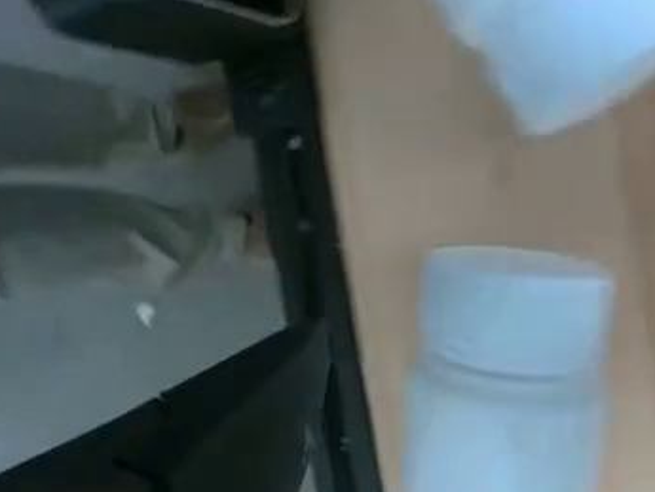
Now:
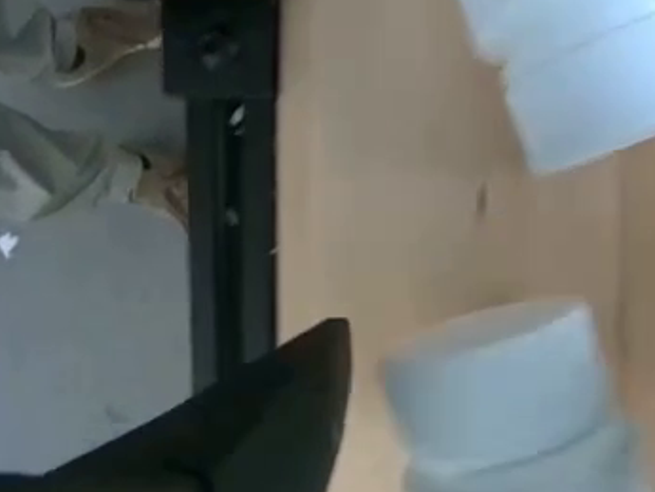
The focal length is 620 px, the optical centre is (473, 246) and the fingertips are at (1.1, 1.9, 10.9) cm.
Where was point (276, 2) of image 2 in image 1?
[306, 44]
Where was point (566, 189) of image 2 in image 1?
[566, 154]
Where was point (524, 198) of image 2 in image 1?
[530, 163]
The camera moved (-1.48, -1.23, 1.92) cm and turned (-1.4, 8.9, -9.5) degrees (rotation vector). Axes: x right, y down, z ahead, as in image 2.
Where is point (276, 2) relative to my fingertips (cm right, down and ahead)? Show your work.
Same point in image 1: (306, 44)
Lens distortion: small
Without the rotation = (306, 44) rotated by (1.4, -8.9, 9.5) degrees = (236, -19)
Shift in x = 236 - 276 = -40 px
Pixels from centre = 236 - 473 = -237 px
Depth = (focal length * move right - pixels from centre * move ahead) / shift = (620 * (-1.48) - (-237) * 1.92) / (-40) = (-917.6 - (-455.04)) / (-40) = -462.56 / (-40) = 11.6 cm
Right of the camera = (x - centre x) * depth / focal length = (276 - 473) * 11.6 / 620 = -3.7 cm
Down from the camera = (y - centre y) * depth / focal length = (2 - 246) * 11.6 / 620 = -4.6 cm
Offset = (right, down, depth) - fingertips = (-3.7, -4.6, 11.6) - (1.1, 1.9, 10.9) = (-4.8, -6.5, 0.7) cm
Would the fingertips close on that exact spot? no
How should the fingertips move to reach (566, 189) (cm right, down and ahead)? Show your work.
Same point in image 1: (566, 154)
Lens distortion: small
Without the rotation = (566, 154) rotated by (1.4, -8.9, 9.5) degrees = (485, 148)
Shift in x = 485 - 566 = -81 px
Pixels from centre = 485 - 473 = 12 px
Depth = (focal length * move right - pixels from centre * move ahead) / shift = (620 * (-1.48) - 12 * 1.92) / (-81) = (-917.6 - 23.04) / (-81) = -940.64 / (-81) = 11.6 cm
Right of the camera = (x - centre x) * depth / focal length = (566 - 473) * 11.6 / 620 = 1.7 cm
Down from the camera = (y - centre y) * depth / focal length = (189 - 246) * 11.6 / 620 = -1.1 cm
Offset = (right, down, depth) - fingertips = (1.7, -1.1, 11.6) - (1.1, 1.9, 10.9) = (0.6, -3.0, 0.7) cm
Would the fingertips close on that exact spot? no
